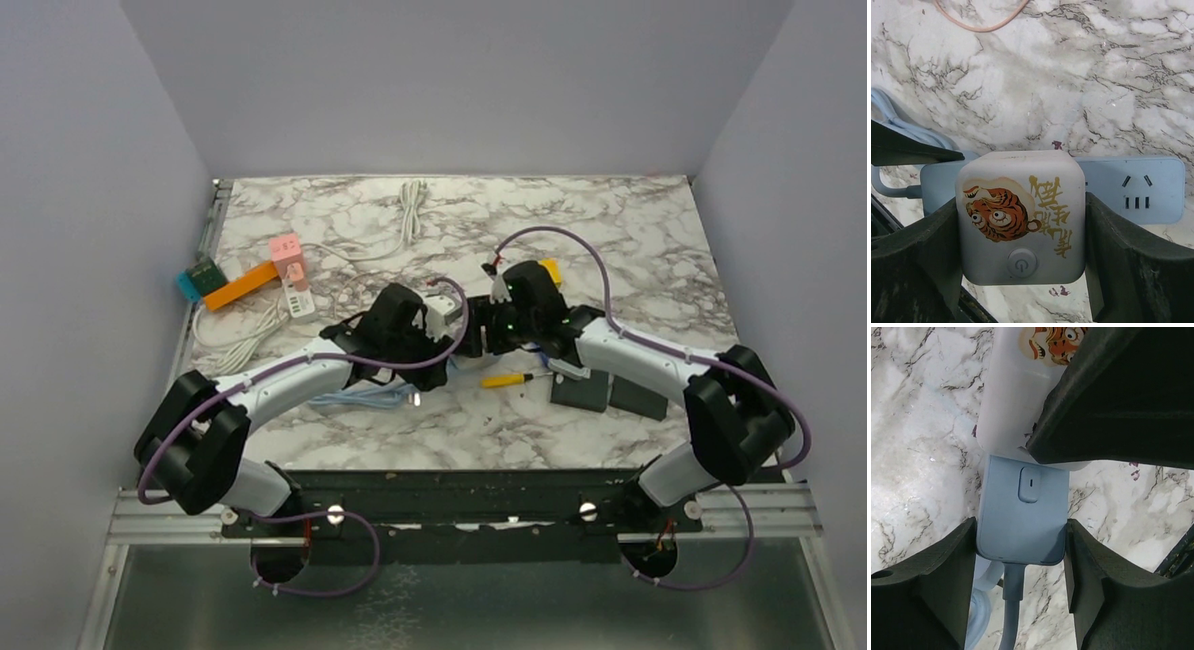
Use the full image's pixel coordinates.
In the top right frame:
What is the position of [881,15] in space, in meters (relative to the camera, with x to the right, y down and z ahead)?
(-0.182, -0.176, 0.320)

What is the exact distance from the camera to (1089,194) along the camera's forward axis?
0.444 feet

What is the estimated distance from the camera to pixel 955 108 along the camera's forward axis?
0.280 m

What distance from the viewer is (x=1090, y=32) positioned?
0.661 ft

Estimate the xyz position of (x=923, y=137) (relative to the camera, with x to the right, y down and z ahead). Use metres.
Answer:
(-0.124, -0.027, 0.303)

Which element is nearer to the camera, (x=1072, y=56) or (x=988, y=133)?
(x=1072, y=56)

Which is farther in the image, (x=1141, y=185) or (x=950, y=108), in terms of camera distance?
(x=950, y=108)

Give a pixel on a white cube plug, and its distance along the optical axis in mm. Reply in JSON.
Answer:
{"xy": [1021, 215], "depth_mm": 111}

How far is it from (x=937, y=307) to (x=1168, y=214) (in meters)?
0.138

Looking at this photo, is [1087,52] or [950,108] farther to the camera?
[950,108]

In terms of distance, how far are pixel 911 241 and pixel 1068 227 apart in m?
0.061

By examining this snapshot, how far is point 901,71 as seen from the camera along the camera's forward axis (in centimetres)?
31.6

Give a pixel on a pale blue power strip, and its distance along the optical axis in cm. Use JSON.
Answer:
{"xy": [1139, 192], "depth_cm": 16.2}

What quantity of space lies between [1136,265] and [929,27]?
308 millimetres

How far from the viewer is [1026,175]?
11.0 centimetres

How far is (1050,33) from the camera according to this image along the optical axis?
0.712 feet

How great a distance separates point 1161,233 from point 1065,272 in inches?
4.57

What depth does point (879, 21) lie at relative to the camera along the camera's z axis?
0.323 meters

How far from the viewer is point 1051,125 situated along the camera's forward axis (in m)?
0.228
